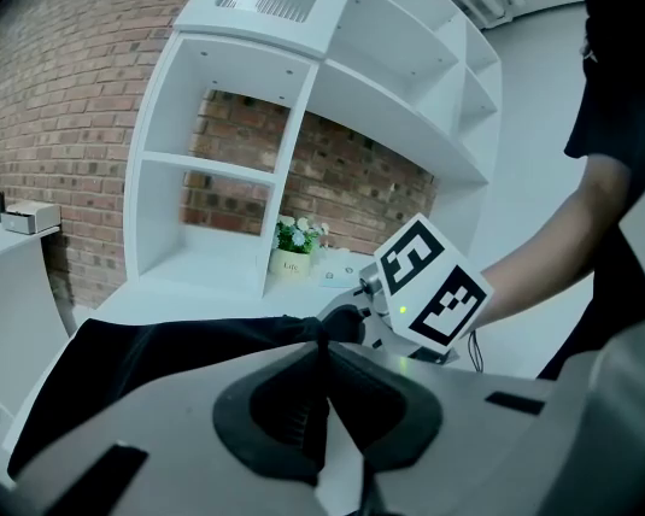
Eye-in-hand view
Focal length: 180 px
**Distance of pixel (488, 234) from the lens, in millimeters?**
Depth: 523 mm.

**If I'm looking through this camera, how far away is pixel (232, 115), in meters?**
0.453 m, roughly.

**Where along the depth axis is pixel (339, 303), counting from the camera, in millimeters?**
Maybe 215 mm.

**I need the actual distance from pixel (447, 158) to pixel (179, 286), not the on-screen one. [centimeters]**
roughly 83.5 cm

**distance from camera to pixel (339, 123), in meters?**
That's 0.513 m.

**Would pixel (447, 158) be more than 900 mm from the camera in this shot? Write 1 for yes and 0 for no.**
0

